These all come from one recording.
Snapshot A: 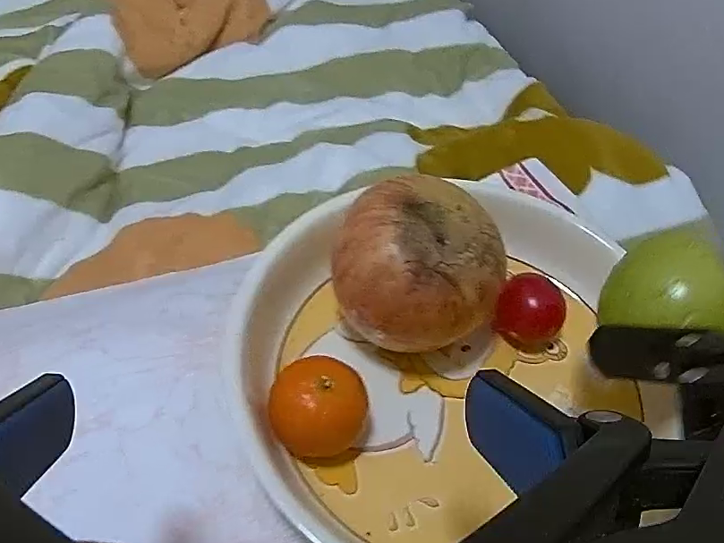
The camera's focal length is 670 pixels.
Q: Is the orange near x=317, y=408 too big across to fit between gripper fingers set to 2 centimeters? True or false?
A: True.
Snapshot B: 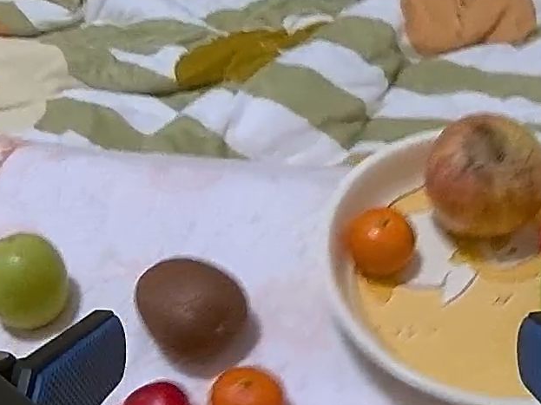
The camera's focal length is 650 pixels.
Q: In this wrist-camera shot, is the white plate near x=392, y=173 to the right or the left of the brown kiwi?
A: right
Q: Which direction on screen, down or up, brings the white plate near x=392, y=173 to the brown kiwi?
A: down
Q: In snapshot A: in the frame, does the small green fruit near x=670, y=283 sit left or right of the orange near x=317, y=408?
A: right
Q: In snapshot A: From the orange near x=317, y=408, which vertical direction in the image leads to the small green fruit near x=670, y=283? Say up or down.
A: up
